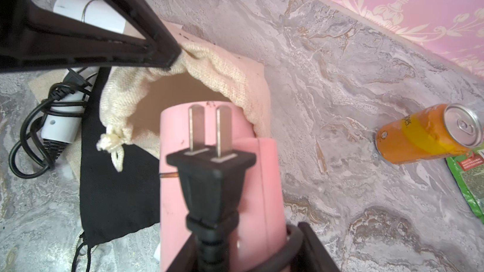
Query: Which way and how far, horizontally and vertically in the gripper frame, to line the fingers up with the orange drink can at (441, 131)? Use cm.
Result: 23.4 right; 3.1 down
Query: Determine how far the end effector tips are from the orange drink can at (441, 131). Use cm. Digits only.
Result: 28.2
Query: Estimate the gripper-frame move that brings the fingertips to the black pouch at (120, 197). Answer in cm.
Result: 16.2 left; 10.0 down; 11.8 forward
